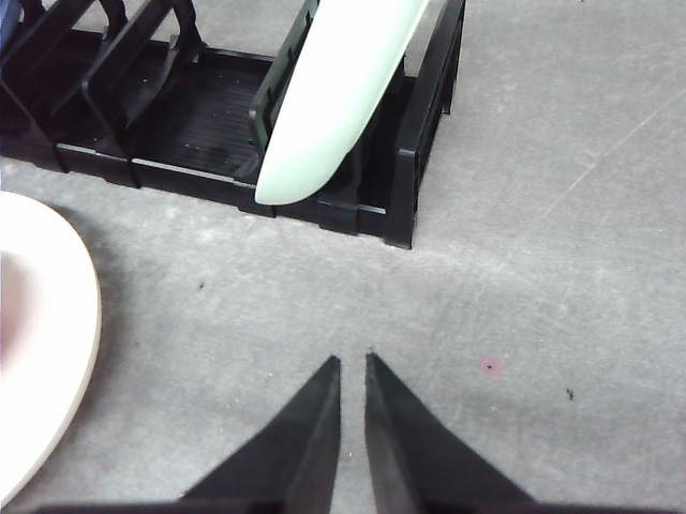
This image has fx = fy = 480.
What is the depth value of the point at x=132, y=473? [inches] Approx. 8.8 inches.
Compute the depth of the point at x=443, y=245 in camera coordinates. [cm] Approx. 26.9 centimetres.
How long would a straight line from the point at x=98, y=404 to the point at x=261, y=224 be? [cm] Approx. 12.5 centimetres.
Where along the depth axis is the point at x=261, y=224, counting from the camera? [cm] Approx. 28.5 centimetres.
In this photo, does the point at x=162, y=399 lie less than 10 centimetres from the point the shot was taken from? Nope.
